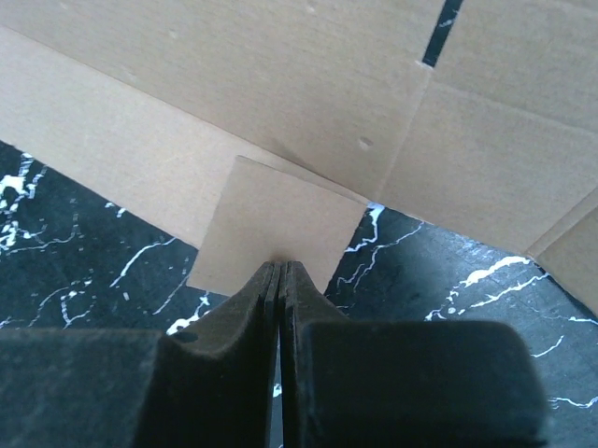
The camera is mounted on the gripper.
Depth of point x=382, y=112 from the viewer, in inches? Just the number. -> 5.9
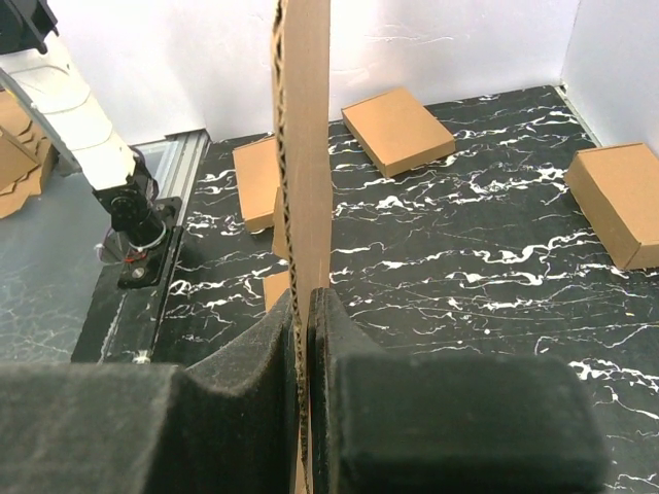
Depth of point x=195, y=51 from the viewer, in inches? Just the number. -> 29.6
